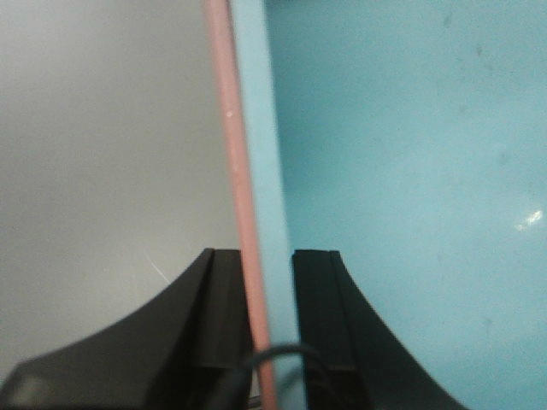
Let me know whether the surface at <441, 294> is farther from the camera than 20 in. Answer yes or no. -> No.
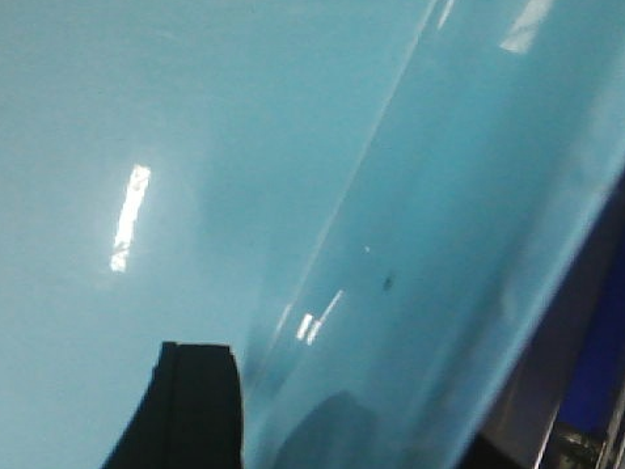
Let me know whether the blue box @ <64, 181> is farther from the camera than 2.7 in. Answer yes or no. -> Yes.
